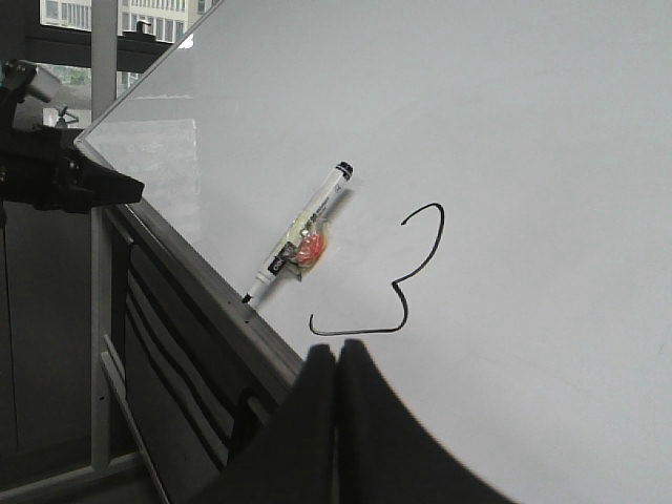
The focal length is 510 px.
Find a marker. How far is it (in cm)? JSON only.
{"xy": [313, 210], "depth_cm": 41.0}
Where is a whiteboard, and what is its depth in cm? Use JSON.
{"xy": [517, 114], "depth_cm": 38.4}
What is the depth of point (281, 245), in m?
0.402
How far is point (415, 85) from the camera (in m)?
0.470
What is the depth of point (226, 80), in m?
0.695
